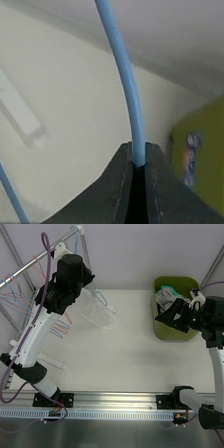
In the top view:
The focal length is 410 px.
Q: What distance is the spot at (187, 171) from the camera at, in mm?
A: Its depth is about 662 millimeters.
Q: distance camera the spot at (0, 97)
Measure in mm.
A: It's 596 millimeters away.
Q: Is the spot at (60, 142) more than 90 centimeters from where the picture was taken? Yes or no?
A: No.
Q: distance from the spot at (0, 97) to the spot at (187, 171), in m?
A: The distance is about 0.311 meters.
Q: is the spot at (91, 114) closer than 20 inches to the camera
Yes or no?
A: No.
